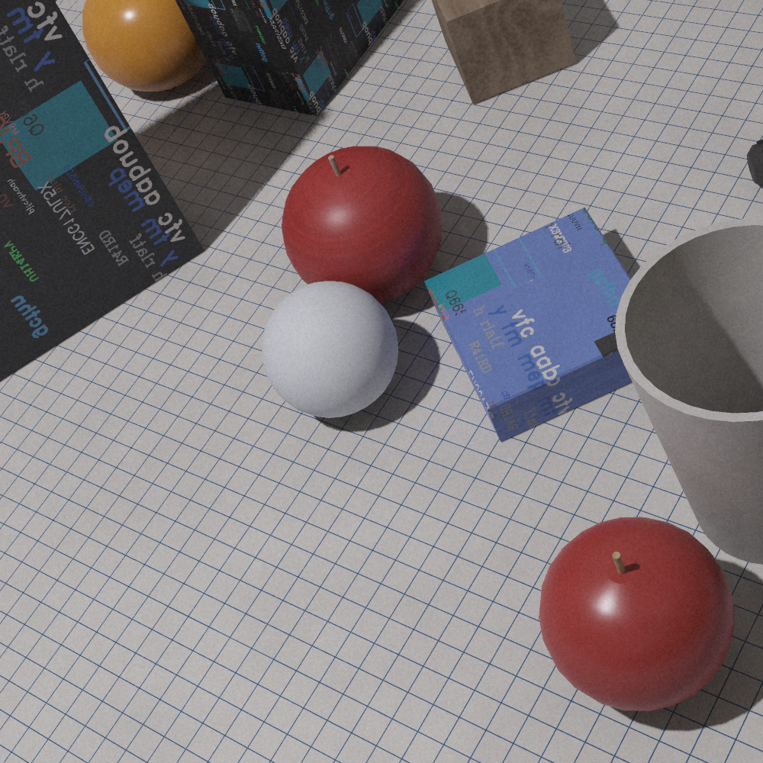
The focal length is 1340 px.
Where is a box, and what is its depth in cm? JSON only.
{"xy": [536, 322], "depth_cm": 53.9}
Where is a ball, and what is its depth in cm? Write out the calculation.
Position in the image: (329, 349)
Endpoints: (281, 301), (377, 397)
Size in pixels = √((377 − 281)² + (397 − 301)²) = 136 px
Real size ≈ 5.5 cm
Distance from the camera = focal length × real size / size in pixels = 1340 × 5.5 / 136 = 54.2 cm
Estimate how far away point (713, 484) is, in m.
0.430
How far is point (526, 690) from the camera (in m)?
0.474
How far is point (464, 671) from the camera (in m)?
0.486
